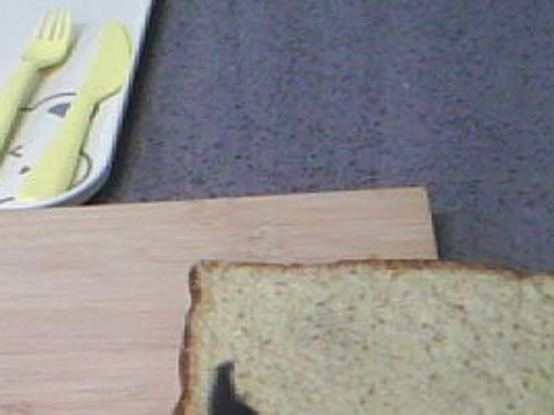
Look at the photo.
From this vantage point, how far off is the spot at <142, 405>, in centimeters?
33.9 centimeters

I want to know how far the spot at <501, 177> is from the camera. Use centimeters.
44.5 centimeters

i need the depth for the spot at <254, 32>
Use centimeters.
56.5 centimeters

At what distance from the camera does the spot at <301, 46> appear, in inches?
21.6 inches

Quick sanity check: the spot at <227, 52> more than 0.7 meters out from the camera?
No

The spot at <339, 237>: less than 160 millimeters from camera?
No

